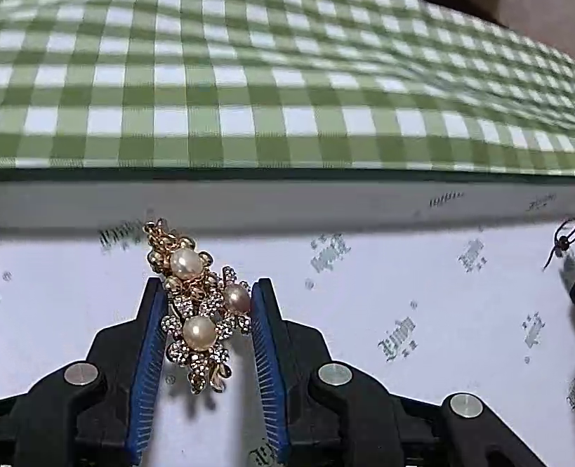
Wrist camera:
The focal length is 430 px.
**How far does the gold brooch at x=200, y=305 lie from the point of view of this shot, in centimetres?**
Roughly 12.0 centimeters from the viewpoint.

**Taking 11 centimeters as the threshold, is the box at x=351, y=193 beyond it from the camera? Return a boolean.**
True

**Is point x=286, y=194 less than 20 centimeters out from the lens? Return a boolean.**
True

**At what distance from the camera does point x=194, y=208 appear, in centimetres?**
Roughly 14.0 centimeters.

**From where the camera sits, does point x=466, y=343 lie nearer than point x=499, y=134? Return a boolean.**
True

